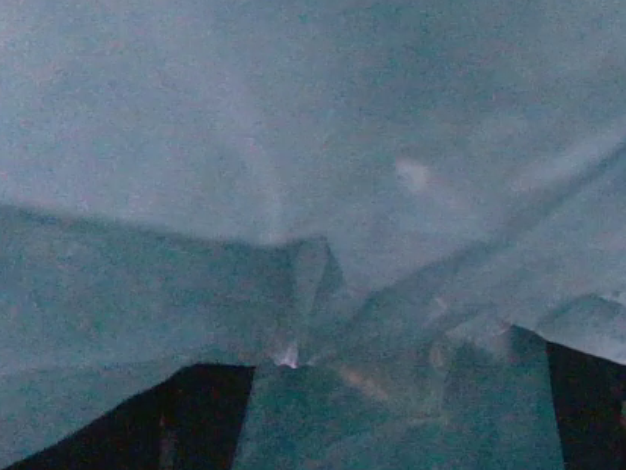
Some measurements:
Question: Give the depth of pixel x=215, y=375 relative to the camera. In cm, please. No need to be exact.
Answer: 13 centimetres.

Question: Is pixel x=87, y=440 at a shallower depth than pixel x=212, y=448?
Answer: Yep.

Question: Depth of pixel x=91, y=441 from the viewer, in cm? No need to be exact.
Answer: 8 centimetres.

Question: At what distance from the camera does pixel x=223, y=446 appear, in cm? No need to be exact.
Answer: 13 centimetres.

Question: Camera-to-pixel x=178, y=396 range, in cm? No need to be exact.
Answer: 11 centimetres.

